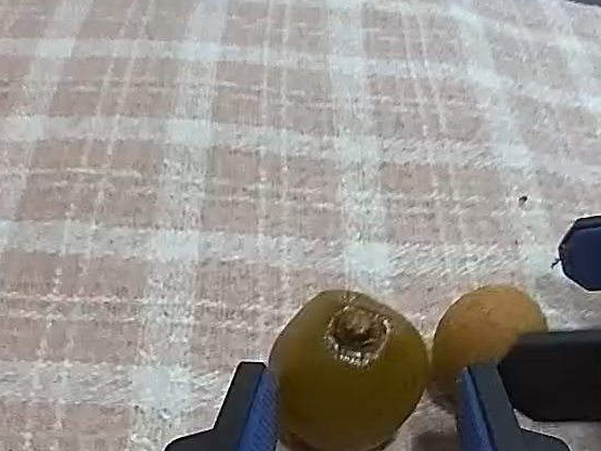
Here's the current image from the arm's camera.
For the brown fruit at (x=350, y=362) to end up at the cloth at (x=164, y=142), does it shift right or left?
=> Left.
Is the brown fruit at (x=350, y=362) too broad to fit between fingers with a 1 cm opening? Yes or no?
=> Yes.
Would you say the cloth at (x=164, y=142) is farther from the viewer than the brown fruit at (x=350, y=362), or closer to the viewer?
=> Farther.
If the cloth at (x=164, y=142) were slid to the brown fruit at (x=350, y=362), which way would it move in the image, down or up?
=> Down.
